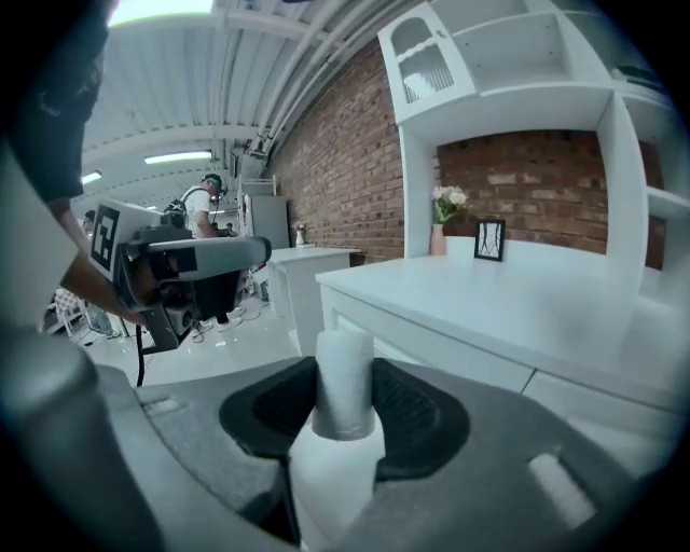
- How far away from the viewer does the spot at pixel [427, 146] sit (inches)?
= 23.9
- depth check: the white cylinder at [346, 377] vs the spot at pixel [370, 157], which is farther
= spot at pixel [370, 157]
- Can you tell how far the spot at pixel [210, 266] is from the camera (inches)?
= 4.6
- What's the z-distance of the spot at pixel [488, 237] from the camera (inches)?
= 20.2
